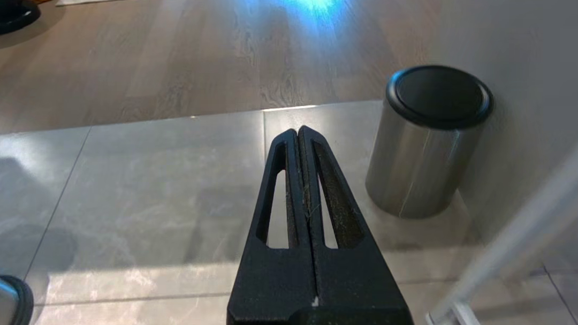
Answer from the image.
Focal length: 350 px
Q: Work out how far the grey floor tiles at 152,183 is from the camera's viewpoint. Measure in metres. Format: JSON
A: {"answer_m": 0.950}
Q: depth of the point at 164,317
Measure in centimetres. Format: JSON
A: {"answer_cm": 72.4}
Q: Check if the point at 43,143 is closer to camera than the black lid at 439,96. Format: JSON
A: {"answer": false}
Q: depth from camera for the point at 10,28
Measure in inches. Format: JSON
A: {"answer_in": 62.1}
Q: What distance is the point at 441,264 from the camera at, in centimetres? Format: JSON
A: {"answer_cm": 77.6}
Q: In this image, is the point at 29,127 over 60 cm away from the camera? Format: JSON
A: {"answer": true}
